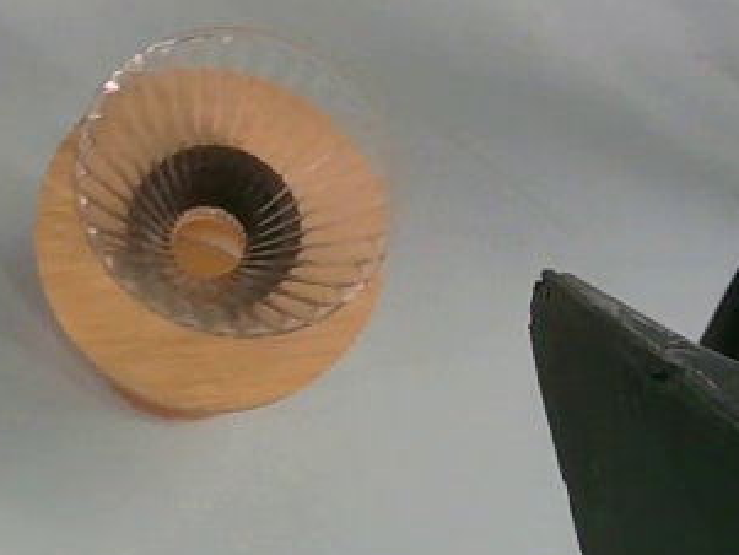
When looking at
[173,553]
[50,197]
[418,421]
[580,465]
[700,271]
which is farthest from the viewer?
[700,271]

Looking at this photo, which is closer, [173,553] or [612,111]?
[173,553]

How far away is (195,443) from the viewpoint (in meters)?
0.440

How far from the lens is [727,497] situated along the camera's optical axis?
0.095 meters

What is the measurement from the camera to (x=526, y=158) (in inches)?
20.90

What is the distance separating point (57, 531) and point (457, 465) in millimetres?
187

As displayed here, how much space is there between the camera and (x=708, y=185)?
0.559 m

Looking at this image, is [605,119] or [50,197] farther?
[605,119]

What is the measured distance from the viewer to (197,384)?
1.003 ft

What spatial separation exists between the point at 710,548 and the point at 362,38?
45.3cm

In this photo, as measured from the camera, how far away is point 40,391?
0.426 m

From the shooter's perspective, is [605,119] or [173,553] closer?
[173,553]

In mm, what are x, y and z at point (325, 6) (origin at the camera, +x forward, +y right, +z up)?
(521, -25, 150)

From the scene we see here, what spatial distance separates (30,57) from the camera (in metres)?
0.465

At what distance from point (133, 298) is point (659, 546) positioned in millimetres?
225

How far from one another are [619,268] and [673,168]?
0.074m

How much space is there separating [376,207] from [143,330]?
9.3cm

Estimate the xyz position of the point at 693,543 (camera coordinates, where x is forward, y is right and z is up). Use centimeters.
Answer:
(10.3, 3.2, -2.6)

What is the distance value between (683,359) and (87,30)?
1.410 feet

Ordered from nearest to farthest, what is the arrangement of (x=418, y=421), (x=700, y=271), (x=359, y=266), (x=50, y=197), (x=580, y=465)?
(x=580, y=465) → (x=50, y=197) → (x=359, y=266) → (x=418, y=421) → (x=700, y=271)

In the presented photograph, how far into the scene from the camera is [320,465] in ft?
1.489

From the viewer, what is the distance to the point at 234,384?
30.9cm

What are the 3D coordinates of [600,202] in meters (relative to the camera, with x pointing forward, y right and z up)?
(0.536, 0.124, 0.042)
